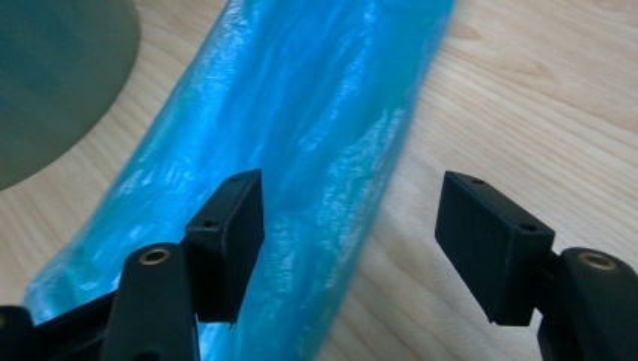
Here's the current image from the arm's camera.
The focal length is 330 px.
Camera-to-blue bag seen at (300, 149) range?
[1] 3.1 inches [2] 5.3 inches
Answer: 2
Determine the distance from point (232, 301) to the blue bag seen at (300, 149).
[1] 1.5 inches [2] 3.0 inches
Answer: 2
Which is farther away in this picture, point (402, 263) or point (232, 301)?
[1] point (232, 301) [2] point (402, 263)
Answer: 2
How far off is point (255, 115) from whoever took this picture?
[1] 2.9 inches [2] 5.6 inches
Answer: 2
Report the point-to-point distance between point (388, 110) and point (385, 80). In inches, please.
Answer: 0.6 inches
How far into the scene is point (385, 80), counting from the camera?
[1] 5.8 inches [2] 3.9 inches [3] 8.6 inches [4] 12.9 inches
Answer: 1
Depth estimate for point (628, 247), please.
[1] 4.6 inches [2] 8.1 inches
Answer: 1
